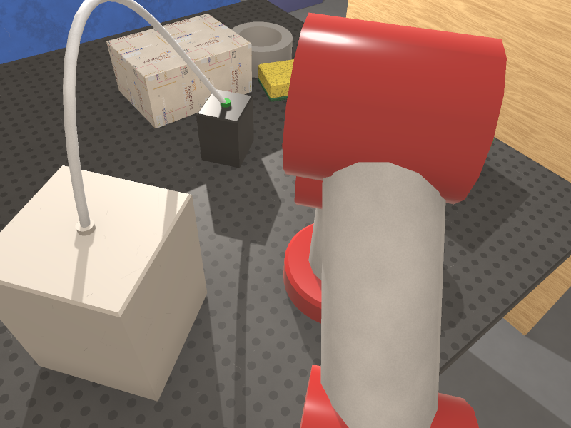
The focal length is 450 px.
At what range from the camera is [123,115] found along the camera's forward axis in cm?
68.8

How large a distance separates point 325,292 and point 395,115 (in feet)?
0.362

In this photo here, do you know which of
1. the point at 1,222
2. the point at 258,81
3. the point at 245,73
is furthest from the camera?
the point at 258,81

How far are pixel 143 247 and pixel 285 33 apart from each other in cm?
58.9

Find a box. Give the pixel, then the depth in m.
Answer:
(170, 77), 0.630 m

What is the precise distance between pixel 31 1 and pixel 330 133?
33.79 inches

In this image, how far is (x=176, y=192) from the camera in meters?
0.366

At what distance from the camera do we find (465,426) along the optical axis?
0.858 feet

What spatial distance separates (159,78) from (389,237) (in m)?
0.490

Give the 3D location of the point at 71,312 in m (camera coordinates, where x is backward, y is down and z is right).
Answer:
(-0.306, 0.068, -0.147)

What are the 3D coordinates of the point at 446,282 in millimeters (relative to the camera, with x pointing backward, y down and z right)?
(-502, 77, 181)

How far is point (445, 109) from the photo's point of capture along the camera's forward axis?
0.216 metres

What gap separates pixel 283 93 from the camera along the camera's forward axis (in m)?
0.724

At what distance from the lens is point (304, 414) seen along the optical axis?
261mm

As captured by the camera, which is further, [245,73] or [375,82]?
[245,73]

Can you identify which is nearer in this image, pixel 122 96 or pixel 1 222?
pixel 1 222

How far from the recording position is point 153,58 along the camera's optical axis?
0.639m

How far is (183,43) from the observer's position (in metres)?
0.674
